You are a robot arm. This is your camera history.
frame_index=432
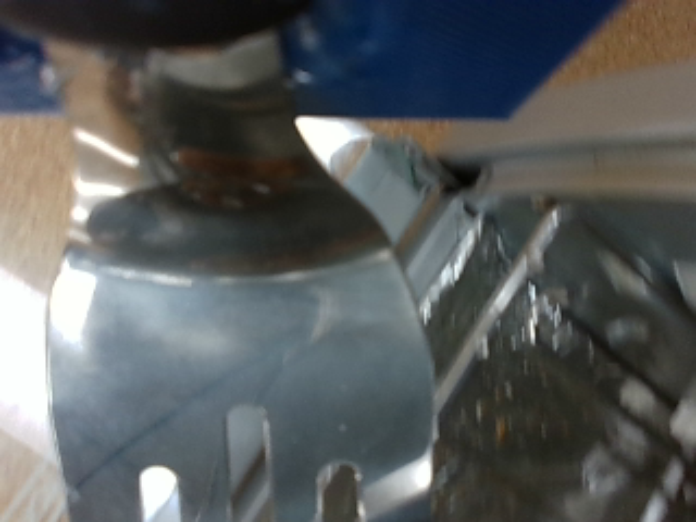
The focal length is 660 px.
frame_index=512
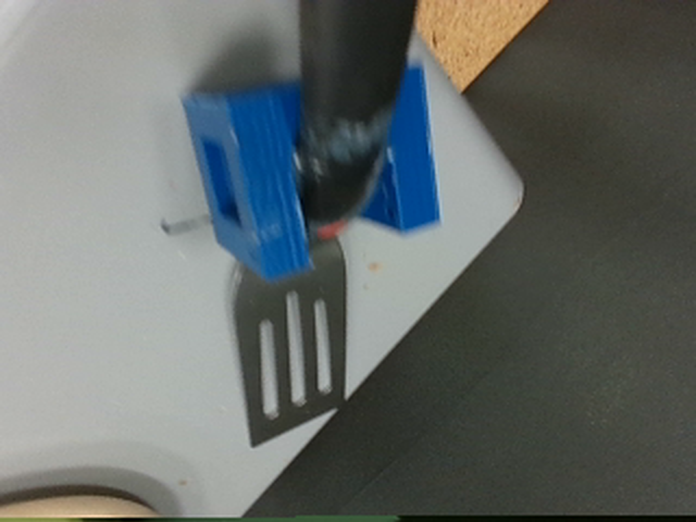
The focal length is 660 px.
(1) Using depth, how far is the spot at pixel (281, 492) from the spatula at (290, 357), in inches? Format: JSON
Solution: {"estimate_in": 9.3}
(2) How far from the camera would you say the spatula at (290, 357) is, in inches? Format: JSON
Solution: {"estimate_in": 9.6}
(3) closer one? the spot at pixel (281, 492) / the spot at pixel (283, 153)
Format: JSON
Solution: {"estimate": "spot at pixel (283, 153)"}
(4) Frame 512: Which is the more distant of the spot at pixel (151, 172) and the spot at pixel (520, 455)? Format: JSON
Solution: {"estimate": "spot at pixel (520, 455)"}
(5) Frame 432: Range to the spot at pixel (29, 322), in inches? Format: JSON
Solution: {"estimate_in": 8.9}
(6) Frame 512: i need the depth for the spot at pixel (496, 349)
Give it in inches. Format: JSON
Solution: {"estimate_in": 16.6}
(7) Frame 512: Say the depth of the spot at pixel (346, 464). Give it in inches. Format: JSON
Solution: {"estimate_in": 17.1}
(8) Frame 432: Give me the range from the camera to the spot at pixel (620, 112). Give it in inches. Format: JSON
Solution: {"estimate_in": 5.2}
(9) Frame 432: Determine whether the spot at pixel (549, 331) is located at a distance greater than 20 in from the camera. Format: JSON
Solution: {"estimate": false}
